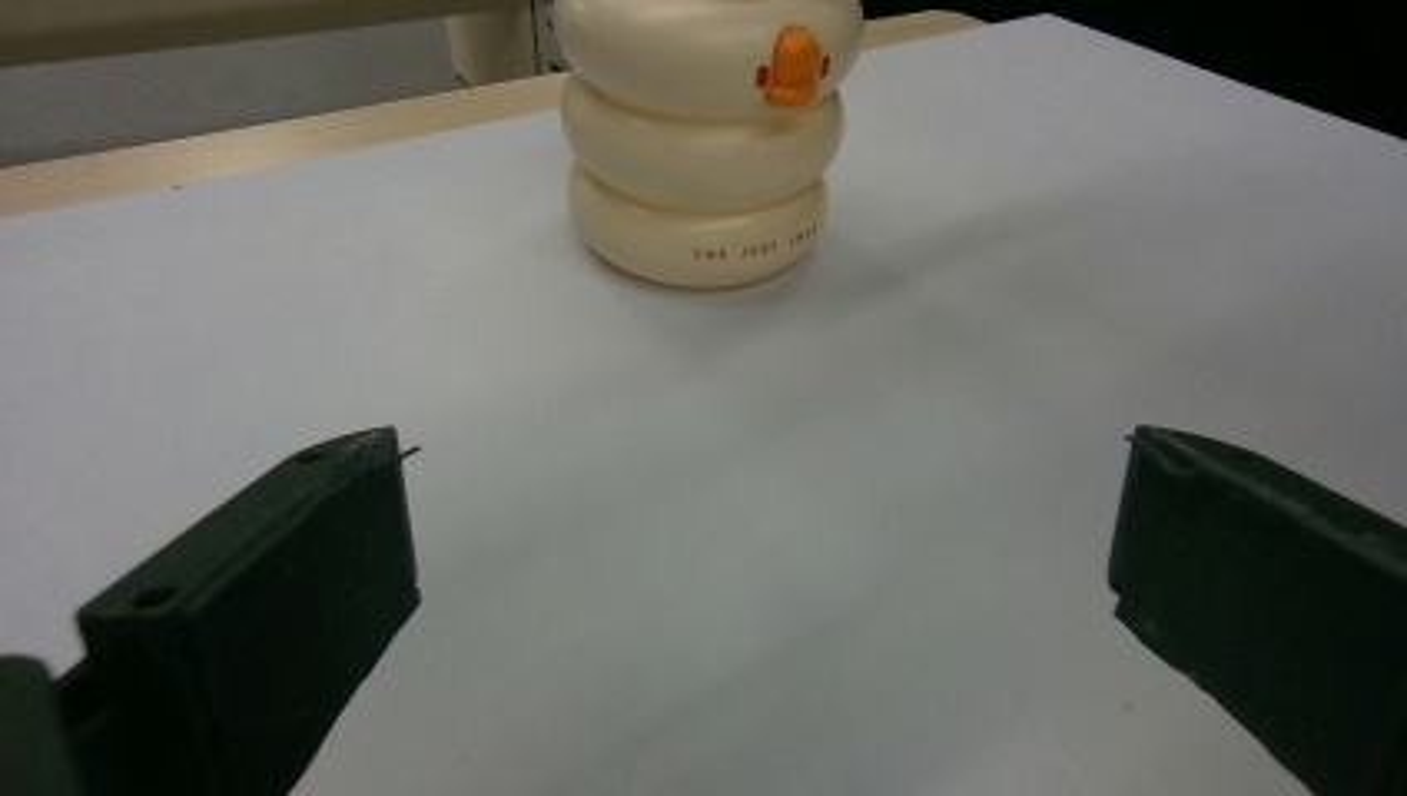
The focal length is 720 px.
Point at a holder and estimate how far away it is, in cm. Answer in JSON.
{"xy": [705, 150], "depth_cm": 23.3}
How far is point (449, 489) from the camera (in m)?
0.203
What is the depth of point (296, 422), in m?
0.216
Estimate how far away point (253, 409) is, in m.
0.219
